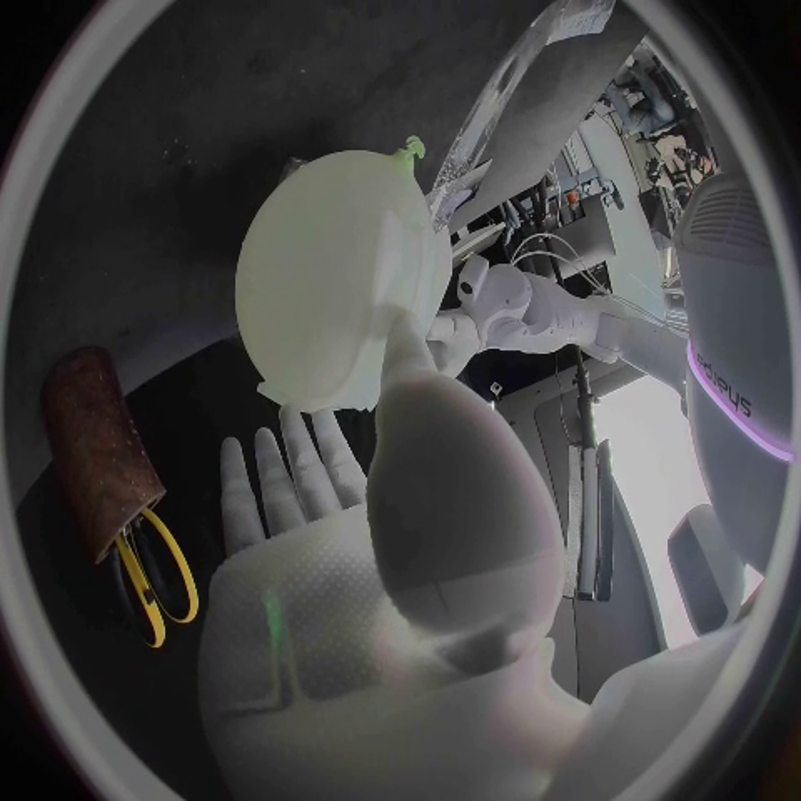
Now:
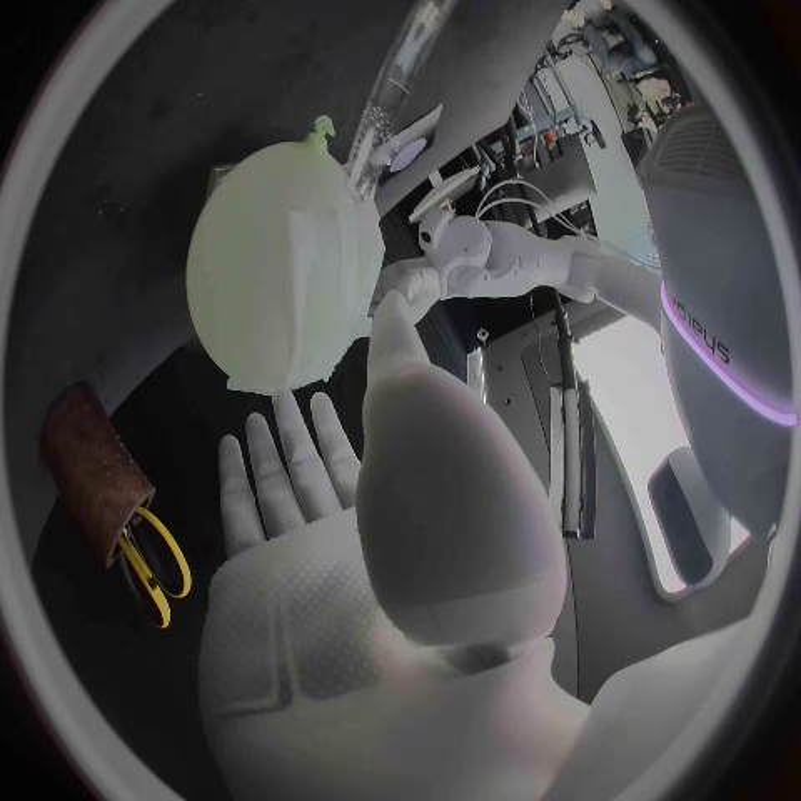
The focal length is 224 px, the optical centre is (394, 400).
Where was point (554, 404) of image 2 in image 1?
[573, 463]
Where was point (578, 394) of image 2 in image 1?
[597, 454]
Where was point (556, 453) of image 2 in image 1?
[574, 512]
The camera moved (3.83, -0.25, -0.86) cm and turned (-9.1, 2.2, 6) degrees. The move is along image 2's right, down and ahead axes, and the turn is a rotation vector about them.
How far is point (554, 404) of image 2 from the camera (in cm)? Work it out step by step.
Same point in image 1: (573, 463)
Lens distortion: too large to triangulate
Estimated depth: about 58.2 cm
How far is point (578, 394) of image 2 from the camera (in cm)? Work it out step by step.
Same point in image 1: (597, 454)
Lens distortion: too large to triangulate
Estimated depth: about 54.0 cm
